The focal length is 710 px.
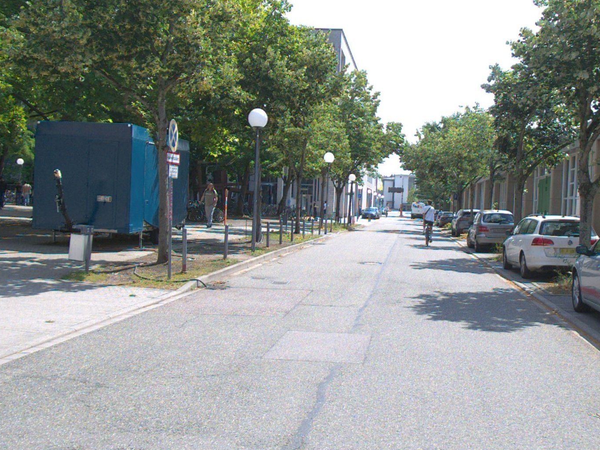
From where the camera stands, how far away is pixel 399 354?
304 inches

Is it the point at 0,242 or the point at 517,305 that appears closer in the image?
the point at 517,305

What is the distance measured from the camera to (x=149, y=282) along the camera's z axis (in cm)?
1354

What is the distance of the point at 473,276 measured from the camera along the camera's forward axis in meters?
17.4

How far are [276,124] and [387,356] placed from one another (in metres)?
19.4

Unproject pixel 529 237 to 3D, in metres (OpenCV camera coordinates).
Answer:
(5.42, 0.29, 16.50)

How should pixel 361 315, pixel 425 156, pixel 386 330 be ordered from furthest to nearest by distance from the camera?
pixel 425 156
pixel 361 315
pixel 386 330

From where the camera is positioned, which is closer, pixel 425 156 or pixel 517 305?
pixel 517 305

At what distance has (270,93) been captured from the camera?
2183cm

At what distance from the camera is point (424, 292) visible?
13.8 metres

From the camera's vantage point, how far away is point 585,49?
13.9m

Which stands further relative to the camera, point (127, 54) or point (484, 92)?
point (484, 92)

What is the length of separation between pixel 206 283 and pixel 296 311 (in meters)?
3.62

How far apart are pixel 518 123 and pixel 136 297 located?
49.0 feet

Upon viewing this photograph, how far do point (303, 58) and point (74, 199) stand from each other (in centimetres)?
831

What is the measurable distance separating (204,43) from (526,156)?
40.4 feet

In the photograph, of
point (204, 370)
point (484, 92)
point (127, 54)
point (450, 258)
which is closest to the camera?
point (204, 370)

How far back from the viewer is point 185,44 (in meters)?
13.7

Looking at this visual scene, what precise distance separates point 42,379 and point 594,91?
35.1ft

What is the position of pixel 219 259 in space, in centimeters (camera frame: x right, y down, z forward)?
(-202, 81, 1803)

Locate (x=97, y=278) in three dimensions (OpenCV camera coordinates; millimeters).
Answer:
(-3754, 935, 13500)

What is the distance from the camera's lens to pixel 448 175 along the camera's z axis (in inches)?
1888

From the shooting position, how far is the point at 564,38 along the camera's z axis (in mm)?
12641
